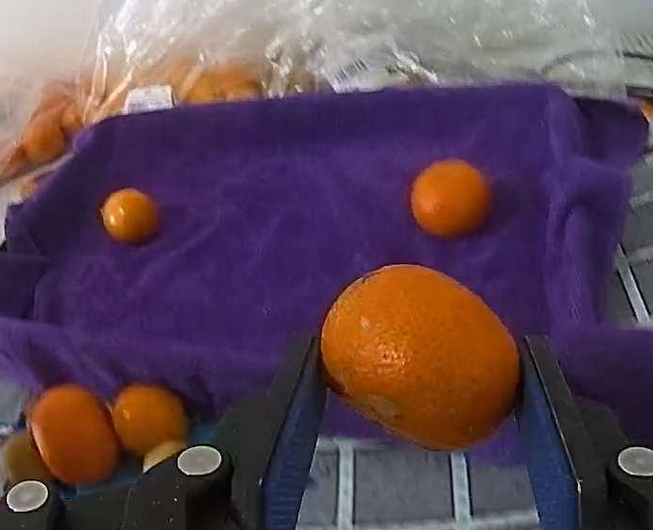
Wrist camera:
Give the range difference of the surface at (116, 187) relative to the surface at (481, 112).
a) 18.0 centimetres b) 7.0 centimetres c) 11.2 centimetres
b
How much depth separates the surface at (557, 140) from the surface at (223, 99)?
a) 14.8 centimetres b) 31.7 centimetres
a
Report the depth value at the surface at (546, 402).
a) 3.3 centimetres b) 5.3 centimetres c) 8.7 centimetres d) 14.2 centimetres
c
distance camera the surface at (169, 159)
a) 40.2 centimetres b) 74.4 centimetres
a
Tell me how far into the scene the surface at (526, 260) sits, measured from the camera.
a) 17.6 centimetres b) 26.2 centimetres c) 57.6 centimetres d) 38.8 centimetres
b
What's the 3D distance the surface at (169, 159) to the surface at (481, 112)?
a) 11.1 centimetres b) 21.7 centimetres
b
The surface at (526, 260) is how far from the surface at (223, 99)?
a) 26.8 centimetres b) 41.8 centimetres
a
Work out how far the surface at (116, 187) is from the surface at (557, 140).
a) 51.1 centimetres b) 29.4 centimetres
b
